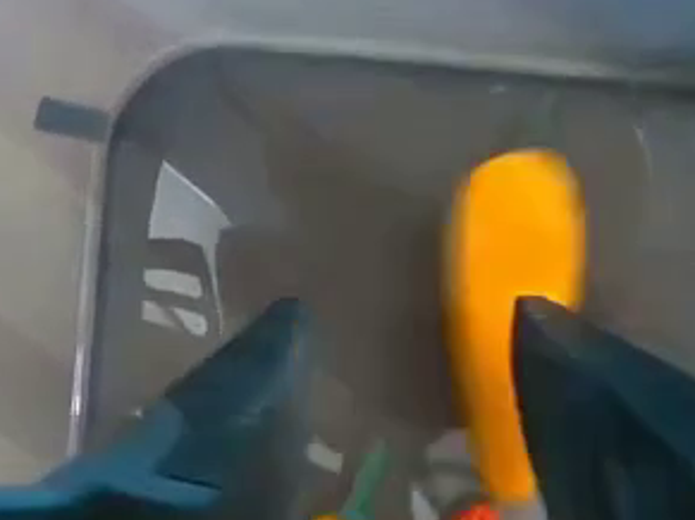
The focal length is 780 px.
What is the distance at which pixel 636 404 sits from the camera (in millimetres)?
73

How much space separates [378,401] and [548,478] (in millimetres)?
47

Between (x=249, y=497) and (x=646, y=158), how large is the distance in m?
0.10

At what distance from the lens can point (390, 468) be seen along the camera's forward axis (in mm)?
139

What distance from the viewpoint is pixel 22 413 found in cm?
13.9

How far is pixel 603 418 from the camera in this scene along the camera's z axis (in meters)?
0.08

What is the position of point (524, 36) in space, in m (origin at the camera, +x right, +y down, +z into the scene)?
(0.030, -0.038, 0.131)

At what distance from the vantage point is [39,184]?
13.5 centimetres

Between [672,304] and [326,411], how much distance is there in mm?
63

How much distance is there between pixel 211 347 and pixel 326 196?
0.109ft

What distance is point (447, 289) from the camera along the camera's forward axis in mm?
132

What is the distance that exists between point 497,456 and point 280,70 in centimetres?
7.5

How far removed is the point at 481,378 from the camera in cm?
12.8

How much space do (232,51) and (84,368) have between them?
6.2 centimetres

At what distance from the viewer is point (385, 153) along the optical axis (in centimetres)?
13.3

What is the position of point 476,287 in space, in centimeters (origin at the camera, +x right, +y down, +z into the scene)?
(2.1, 0.4, 12.7)

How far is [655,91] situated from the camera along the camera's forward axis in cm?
13.1

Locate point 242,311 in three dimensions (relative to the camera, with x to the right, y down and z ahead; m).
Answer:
(-0.018, 0.009, 0.137)
